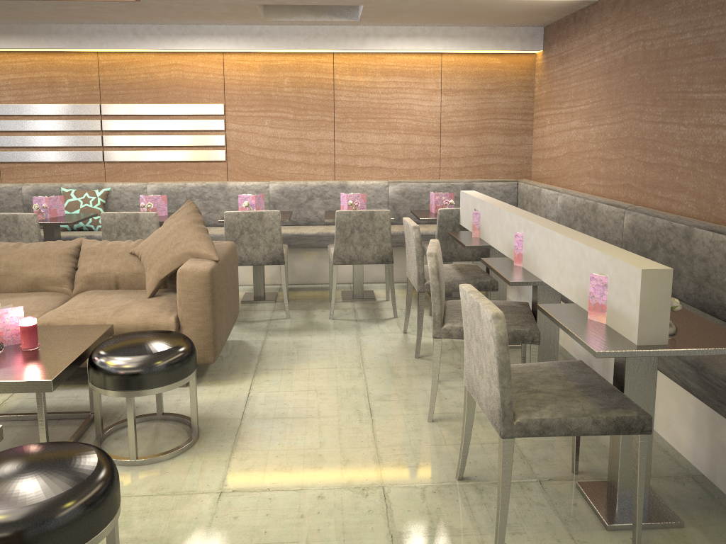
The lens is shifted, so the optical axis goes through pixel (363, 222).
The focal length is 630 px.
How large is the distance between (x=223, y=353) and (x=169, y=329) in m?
0.65

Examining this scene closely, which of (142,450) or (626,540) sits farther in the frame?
(142,450)

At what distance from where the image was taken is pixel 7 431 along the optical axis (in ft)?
8.95

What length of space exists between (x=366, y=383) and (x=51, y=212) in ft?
9.59

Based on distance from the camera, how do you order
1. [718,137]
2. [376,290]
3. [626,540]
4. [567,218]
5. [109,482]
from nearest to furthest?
[109,482], [626,540], [718,137], [567,218], [376,290]

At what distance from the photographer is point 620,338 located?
6.28 ft

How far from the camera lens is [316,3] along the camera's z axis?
4391 mm

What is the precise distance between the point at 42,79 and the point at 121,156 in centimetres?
92

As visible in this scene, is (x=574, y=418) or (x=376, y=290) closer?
(x=574, y=418)

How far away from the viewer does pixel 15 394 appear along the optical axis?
3111 millimetres

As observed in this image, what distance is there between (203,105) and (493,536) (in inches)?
175

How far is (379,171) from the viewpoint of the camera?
571cm

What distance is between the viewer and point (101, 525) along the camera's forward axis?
1.55 metres

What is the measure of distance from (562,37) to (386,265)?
2313mm

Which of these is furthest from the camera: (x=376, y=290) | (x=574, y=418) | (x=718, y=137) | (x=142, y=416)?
(x=376, y=290)

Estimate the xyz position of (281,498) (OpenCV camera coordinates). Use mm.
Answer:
(-287, 976, 2219)

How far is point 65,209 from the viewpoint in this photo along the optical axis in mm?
5286

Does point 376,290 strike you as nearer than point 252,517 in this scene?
No

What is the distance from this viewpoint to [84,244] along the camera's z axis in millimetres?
3633

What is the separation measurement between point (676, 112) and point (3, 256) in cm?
380

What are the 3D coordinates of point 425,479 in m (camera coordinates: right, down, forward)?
(0.23, 0.96, 2.34)

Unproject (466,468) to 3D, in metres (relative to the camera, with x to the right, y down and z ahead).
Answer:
(0.40, 0.95, 2.41)

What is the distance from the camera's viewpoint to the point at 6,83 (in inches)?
213
